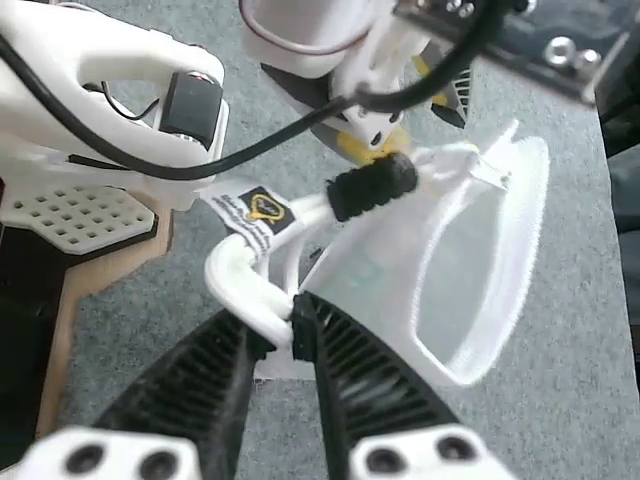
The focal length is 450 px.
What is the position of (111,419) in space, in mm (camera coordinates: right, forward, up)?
(-37, 84, -34)

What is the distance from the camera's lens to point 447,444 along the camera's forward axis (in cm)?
7.8

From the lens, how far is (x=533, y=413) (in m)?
0.43

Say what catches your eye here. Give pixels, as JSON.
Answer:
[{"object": "pouch", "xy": [380, 281]}]

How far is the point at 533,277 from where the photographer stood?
0.48 metres

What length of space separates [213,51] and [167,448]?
35.2 cm

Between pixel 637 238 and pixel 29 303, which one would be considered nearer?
pixel 29 303

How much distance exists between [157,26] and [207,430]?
349 mm

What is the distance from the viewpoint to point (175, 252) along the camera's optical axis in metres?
0.32

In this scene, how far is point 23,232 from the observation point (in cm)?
27.3

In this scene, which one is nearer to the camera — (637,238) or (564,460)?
(564,460)

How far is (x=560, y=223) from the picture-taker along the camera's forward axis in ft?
1.71

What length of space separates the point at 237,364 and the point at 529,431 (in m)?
0.42

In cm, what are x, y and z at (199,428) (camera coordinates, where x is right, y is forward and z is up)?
(-2.2, 8.6, -3.6)

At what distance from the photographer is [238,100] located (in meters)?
0.37

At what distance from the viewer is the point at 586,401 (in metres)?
0.47

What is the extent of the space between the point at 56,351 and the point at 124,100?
0.18 metres

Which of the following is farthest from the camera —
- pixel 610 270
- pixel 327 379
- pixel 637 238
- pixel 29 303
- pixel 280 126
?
pixel 637 238
